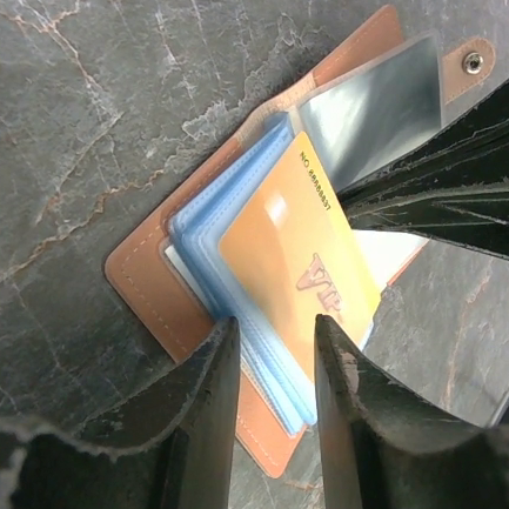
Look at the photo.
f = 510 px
Question: Does nudging the brown wallet toward the right edge of the picture mean closing in on the pale yellow card at (289, 250) sideways?
Answer: yes

Question: If this photo were rotated a quarter turn counterclockwise, would the pale yellow card at (289, 250) end up below or above the brown wallet?
Answer: above

